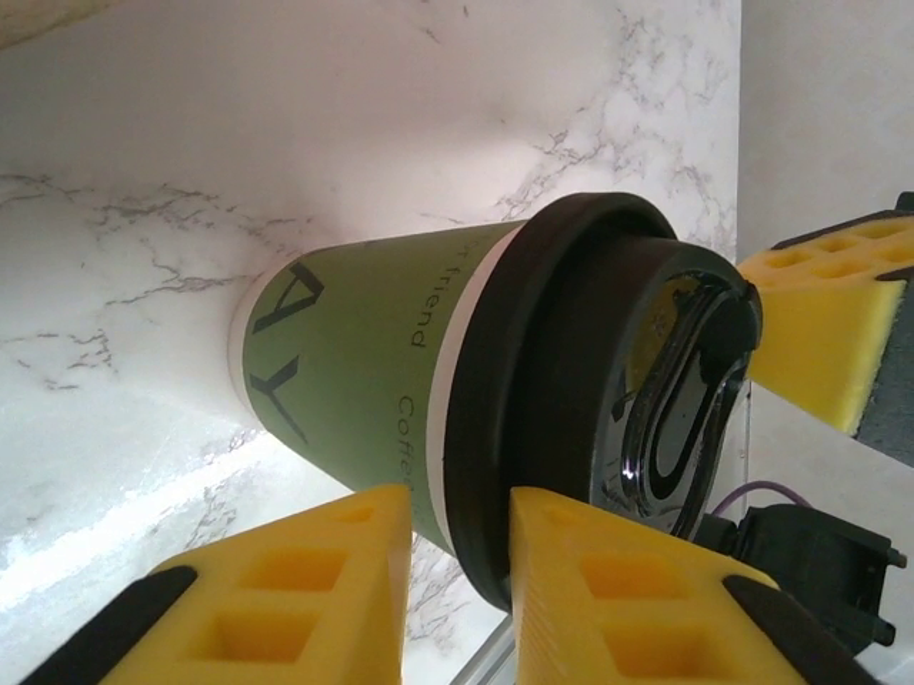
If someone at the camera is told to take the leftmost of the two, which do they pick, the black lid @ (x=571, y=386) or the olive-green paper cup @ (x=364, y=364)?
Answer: the olive-green paper cup
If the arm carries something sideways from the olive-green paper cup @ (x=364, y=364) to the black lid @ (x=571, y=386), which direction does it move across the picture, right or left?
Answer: right
